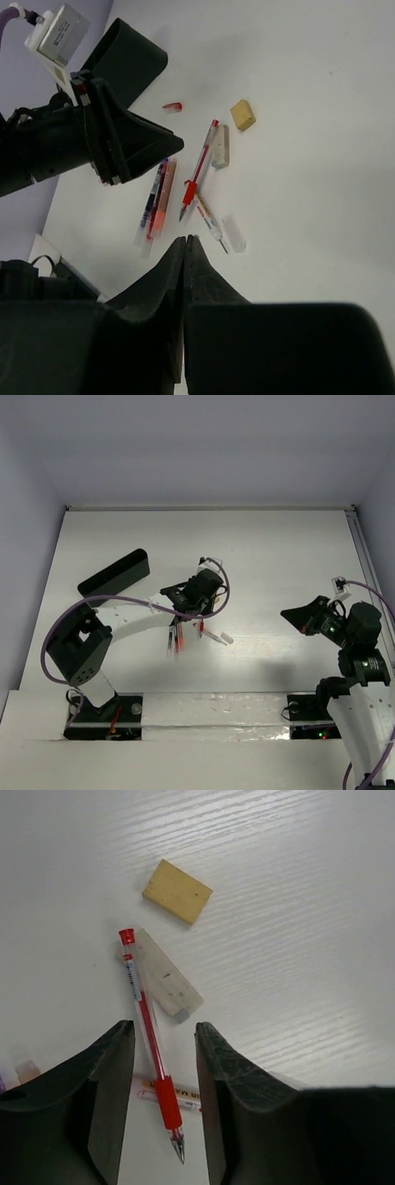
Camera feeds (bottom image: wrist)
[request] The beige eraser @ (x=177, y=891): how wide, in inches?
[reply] 0.9 inches
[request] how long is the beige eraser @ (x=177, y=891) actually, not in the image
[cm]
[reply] 3.3 centimetres
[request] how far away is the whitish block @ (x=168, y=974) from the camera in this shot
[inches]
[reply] 7.8 inches
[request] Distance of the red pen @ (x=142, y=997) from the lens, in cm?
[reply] 19.6 centimetres
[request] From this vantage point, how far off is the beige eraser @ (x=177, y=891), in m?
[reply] 0.192 metres
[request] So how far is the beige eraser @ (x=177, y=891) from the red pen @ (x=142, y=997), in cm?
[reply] 6.0 centimetres
